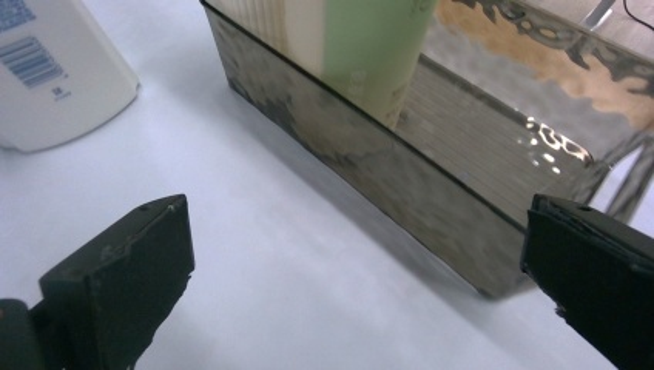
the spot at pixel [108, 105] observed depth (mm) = 249
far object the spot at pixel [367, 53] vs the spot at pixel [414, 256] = spot at pixel [414, 256]
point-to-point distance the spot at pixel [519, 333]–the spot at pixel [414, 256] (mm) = 71
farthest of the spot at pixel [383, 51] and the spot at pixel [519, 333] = spot at pixel [519, 333]
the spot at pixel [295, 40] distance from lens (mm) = 177
